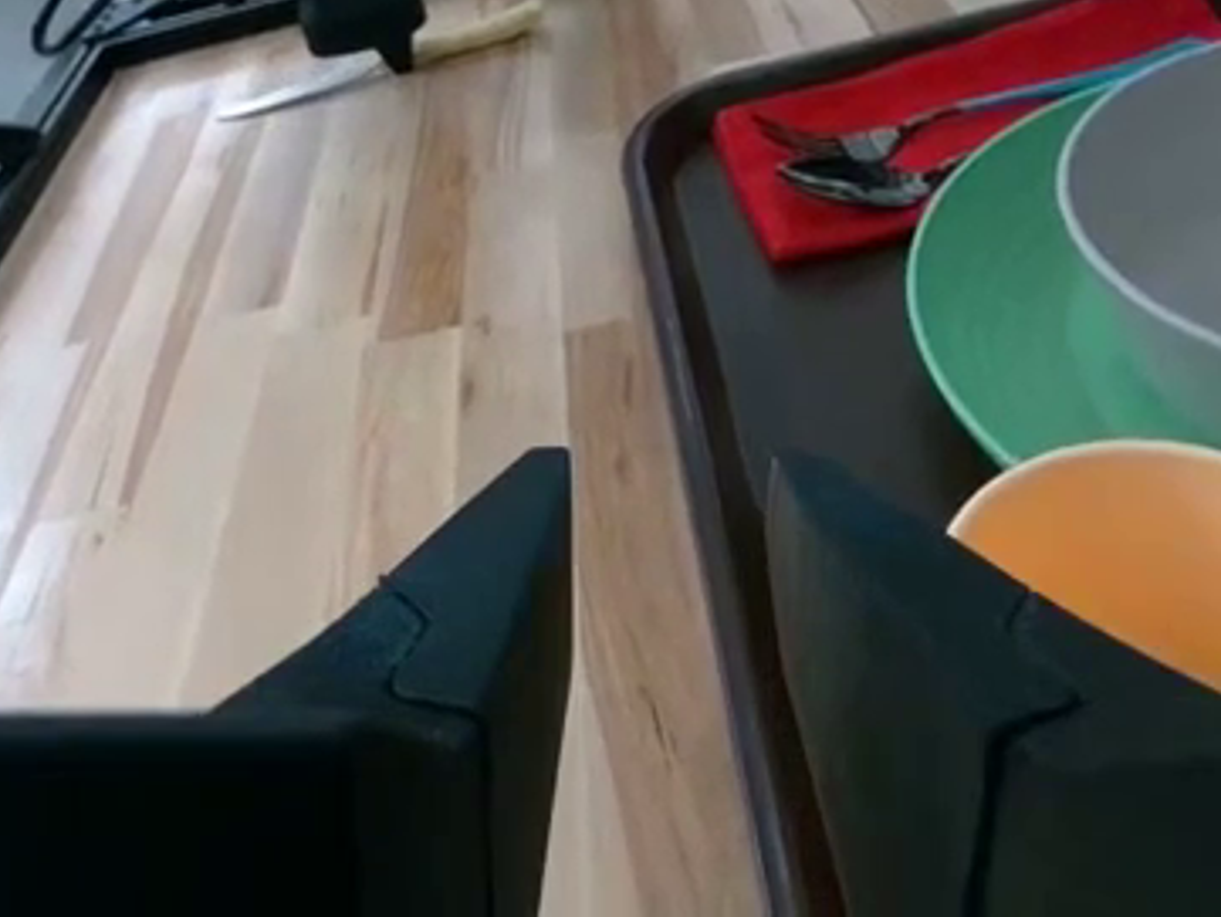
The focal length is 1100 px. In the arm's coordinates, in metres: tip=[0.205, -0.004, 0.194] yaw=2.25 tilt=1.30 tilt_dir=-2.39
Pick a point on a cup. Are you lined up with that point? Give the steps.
Cup: pixel (1168, 539)
Spot straight below the gripper: below the image
Gap right in the image ≈ 0.091 m
Gap up in the image ≈ 0.089 m
Image right, in the arm's axes = (cos(yaw), sin(yaw)) = (cos(2.25), sin(2.25)) = (-0.628, 0.778)
Image up, in the arm's axes = (-sin(yaw), cos(yaw)) = (-0.778, -0.628)
Move = gap right × image right + gap up × image up = 0.091 × (-0.628, 0.778) + 0.089 × (-0.778, -0.628) = (-0.126, 0.015) m
New position = tip + move = (0.205, -0.004) + (-0.126, 0.015) = (0.079, 0.011) m
Length of the move = √((-0.126)² + 0.015²) = 0.127 m
Lined up (within 0.02 m)? 0.127 ≥ 0.02, so no
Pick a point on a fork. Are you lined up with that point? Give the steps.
Fork: pixel (860, 143)
Spot straight below the gripper: below the image
Gap right in the image ≈ 0.074 m
Gap up in the image ≈ 0.363 m
Image right, in the arm's axes = (cos(yaw), sin(yaw)) = (cos(2.25), sin(2.25)) = (-0.628, 0.778)
Image up, in the arm's axes = (-sin(yaw), cos(yaw)) = (-0.778, -0.628)
Move = gap right × image right + gap up × image up = 0.074 × (-0.628, 0.778) + 0.363 × (-0.778, -0.628) = (-0.329, -0.170) m
New position = tip + move = (0.205, -0.004) + (-0.329, -0.170) = (-0.124, -0.174) m
Length of the move = √((-0.329)² + (-0.170)²) = 0.370 m
Lined up (within 0.02 m)? 0.370 ≥ 0.02, so no
